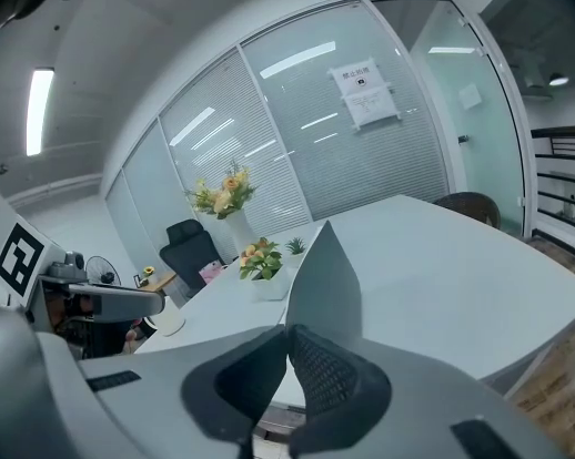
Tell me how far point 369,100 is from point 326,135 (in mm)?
387

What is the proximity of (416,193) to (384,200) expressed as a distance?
397 mm

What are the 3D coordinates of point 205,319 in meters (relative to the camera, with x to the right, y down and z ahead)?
(-0.232, 0.250, 0.407)

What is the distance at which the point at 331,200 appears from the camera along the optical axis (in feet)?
3.982

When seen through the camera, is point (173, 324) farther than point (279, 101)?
No

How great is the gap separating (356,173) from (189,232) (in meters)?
1.444

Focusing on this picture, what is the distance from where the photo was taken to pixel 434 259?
0.268 metres

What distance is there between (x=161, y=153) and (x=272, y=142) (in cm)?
128.0

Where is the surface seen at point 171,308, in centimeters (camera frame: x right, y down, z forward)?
(-34.2, 22.5, 40.4)

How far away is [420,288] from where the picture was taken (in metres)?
0.222

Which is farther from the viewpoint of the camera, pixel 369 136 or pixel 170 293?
pixel 170 293

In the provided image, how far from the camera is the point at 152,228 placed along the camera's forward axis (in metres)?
1.879

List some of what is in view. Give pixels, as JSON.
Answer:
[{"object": "cover", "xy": [325, 279]}]

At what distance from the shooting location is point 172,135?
140.0cm

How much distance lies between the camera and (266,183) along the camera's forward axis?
1.293m

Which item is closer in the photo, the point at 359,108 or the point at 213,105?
the point at 359,108

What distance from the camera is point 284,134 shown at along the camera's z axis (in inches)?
45.44

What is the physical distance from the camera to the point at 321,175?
1179 mm
